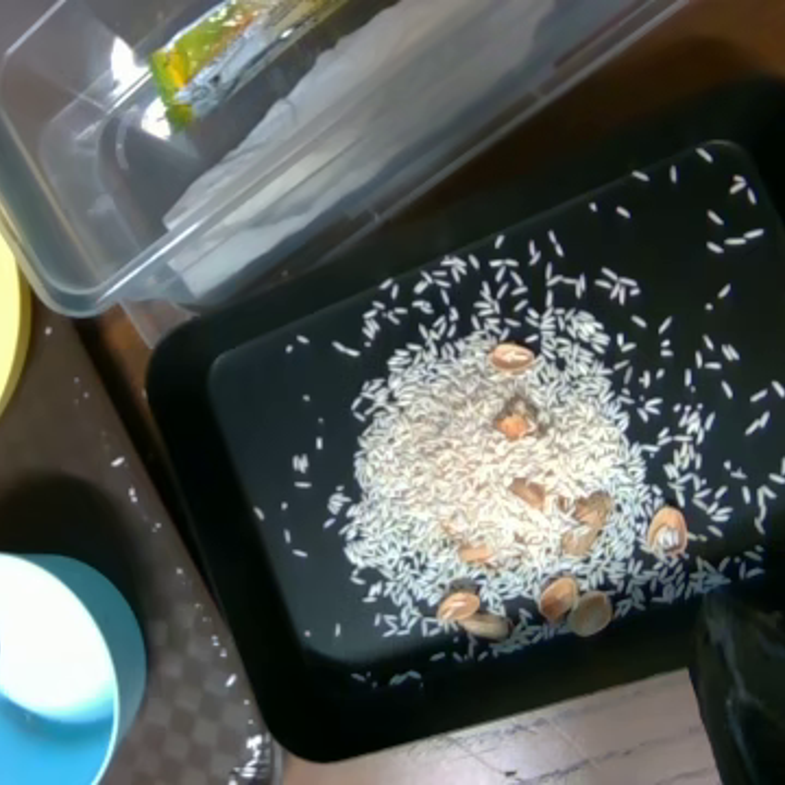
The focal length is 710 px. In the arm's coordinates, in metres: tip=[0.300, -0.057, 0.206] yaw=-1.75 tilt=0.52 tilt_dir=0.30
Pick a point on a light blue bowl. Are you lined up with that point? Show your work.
Light blue bowl: at (70, 657)
Going straight down, the gripper lands at: (464, 487)
Offset right in the image ≈ -0.191 m
Offset up in the image ≈ -0.090 m
Image right, in the arm's axes = (cos(yaw), sin(yaw)) = (cos(-1.75), sin(-1.75)) = (-0.178, -0.984)
Image up, in the arm's axes = (-sin(yaw), cos(yaw)) = (0.984, -0.178)
Move = offset right · image right + offset up · image up = -0.191 · (-0.178, -0.984) + (-0.090) · (0.984, -0.178) = (-0.055, 0.204) m
Target = tip + move = (0.300, -0.057) + (-0.055, 0.204) = (0.245, 0.147) m
Distance to move = √((-0.055)² + 0.204²) = 0.211 m
Lined up (within 0.02 m)? 0.211 ≥ 0.02, so no
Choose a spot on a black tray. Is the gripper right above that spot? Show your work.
Black tray: at (759, 127)
Going straight down, the gripper lands at: (464, 487)
Offset right in the image ≈ 0.111 m
Offset up in the image ≈ 0.139 m
Image right, in the arm's axes = (cos(yaw), sin(yaw)) = (cos(-1.75), sin(-1.75)) = (-0.178, -0.984)
Image up, in the arm's axes = (-sin(yaw), cos(yaw)) = (0.984, -0.178)
Move = offset right · image right + offset up · image up = 0.111 · (-0.178, -0.984) + 0.139 · (0.984, -0.178) = (0.117, -0.134) m
Target = tip + move = (0.300, -0.057) + (0.117, -0.134) = (0.417, -0.191) m
Distance to move = √(0.117² + (-0.134)²) = 0.178 m
Lined up (within 0.02 m)? 0.178 ≥ 0.02, so no
